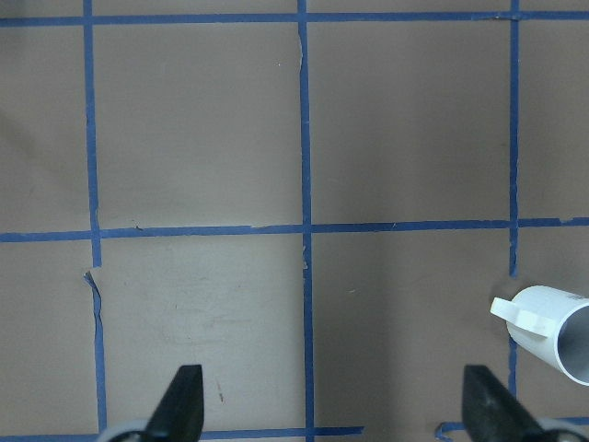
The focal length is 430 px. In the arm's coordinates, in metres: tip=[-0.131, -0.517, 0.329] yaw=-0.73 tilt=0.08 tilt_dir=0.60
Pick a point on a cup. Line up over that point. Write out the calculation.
Cup: at (547, 318)
Going straight down, the gripper lands at: (303, 263)
Gap right in the picture ≈ 0.235 m
Gap up in the picture ≈ -0.046 m
Picture right, in the arm's axes = (cos(yaw), sin(yaw)) = (cos(-0.73), sin(-0.73)) = (0.745, -0.667)
Picture up, in the arm's axes = (-sin(yaw), cos(yaw)) = (0.667, 0.745)
Move = gap right · picture right + gap up · picture up = 0.235 · (0.745, -0.667) + (-0.046) · (0.667, 0.745) = (0.144, -0.191) m
New position = tip + move = (-0.131, -0.517) + (0.144, -0.191) = (0.013, -0.708) m
Length of the move = √(0.144² + (-0.191)²) = 0.239 m
Lined up already (within 0.02 m)? 0.239 ≥ 0.02, so no
